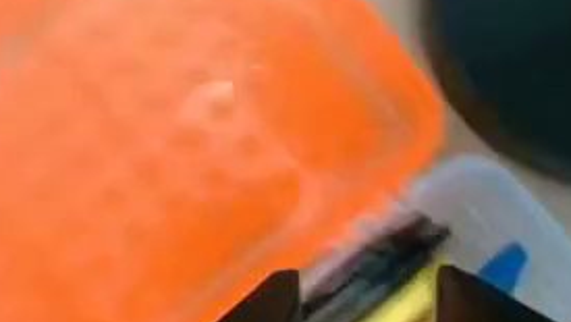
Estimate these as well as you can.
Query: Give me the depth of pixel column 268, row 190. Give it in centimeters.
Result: 22.4 cm.
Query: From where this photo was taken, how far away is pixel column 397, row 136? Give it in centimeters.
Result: 22.4 cm.
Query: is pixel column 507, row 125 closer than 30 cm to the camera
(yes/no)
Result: Yes.
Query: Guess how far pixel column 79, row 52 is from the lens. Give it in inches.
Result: 9.3 in.
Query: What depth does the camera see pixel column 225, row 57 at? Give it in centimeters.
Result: 23.4 cm.
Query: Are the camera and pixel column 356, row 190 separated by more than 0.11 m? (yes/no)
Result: Yes.
